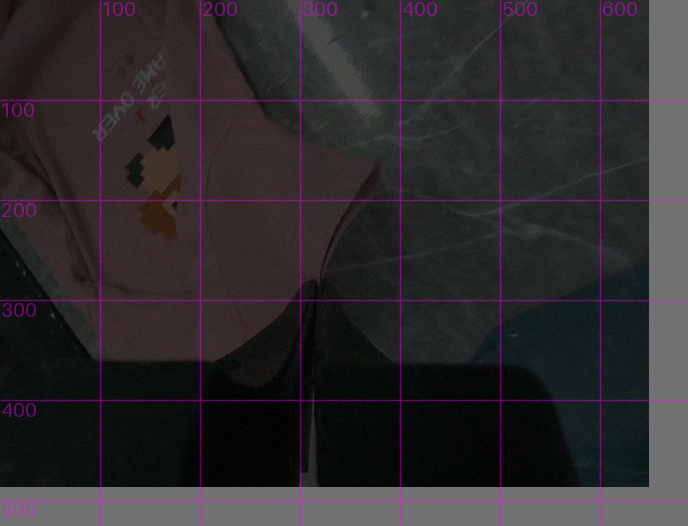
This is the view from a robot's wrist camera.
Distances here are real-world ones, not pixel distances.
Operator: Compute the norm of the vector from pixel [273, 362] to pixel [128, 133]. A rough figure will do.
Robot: 368 mm
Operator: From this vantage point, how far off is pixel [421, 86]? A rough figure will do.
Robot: 334 mm
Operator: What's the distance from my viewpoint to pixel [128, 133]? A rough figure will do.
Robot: 372 mm
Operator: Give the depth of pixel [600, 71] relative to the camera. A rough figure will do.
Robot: 315 mm
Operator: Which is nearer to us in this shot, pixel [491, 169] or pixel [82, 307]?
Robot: Pixel [491, 169]
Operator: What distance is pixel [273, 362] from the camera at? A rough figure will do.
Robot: 76 mm
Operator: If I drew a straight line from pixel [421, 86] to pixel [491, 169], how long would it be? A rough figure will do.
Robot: 92 mm
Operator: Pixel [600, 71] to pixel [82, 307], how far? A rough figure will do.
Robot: 511 mm
